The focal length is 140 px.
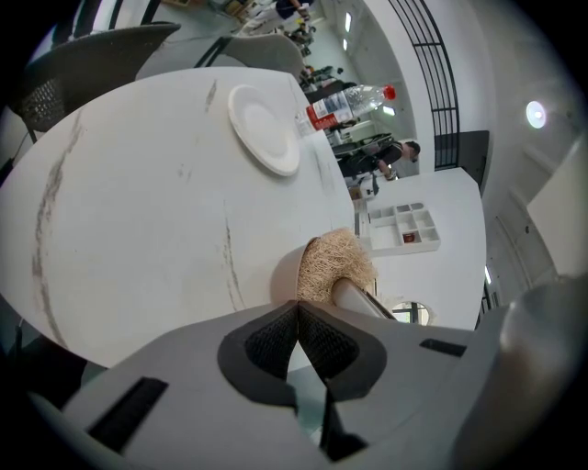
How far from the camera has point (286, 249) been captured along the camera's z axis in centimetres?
18.5

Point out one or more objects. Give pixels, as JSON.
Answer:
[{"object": "brown bowl", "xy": [294, 275]}]

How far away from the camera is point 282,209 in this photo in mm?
190

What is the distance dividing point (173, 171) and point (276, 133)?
6.86 inches

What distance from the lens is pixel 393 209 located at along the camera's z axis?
2274 mm

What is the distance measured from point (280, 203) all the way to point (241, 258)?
95 mm

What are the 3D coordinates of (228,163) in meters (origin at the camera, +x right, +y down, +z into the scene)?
(-0.067, -0.069, 0.122)

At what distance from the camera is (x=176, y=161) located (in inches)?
3.16

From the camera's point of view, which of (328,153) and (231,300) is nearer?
(231,300)

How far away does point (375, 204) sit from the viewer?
2.81 meters

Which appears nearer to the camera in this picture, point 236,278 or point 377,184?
point 236,278

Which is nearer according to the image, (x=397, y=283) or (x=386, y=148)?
(x=386, y=148)

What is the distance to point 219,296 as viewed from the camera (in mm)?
100

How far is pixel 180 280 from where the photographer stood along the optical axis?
78mm

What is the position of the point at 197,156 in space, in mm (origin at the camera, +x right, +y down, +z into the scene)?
(-83, -66, 95)

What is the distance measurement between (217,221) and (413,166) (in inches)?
185.46

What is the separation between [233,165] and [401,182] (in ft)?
13.05

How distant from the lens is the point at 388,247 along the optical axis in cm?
215.5
